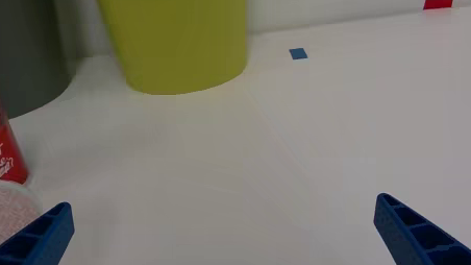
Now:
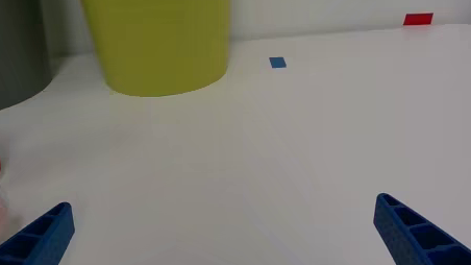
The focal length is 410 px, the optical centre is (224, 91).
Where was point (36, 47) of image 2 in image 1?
[54, 50]
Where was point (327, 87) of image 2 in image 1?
[351, 76]
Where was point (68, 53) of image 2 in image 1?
[86, 55]
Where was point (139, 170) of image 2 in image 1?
[167, 170]
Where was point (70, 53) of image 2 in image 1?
[88, 54]
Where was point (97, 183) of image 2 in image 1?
[126, 185]
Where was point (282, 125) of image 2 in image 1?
[309, 118]
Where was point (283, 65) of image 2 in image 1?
[304, 56]
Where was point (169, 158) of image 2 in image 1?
[196, 156]
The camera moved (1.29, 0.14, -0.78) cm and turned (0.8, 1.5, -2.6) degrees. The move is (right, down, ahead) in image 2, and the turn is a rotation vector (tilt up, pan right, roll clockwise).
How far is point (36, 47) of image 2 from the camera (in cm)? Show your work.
Match in image 1: (54, 50)
Lens distortion: small
With the camera's turn undone = (54, 50) rotated by (-0.8, -1.5, 2.6) degrees = (43, 47)
Parallax in x = 43 - 36 = 7 px, too small to triangulate
Estimated depth ≈ 48.8 cm
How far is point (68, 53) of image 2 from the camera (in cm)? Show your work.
Match in image 1: (86, 55)
Lens distortion: small
With the camera's turn undone = (86, 55) rotated by (-0.8, -1.5, 2.6) degrees = (76, 54)
Parallax in x = 76 - 68 = 8 px, too small to triangulate
Estimated depth ≈ 61.8 cm
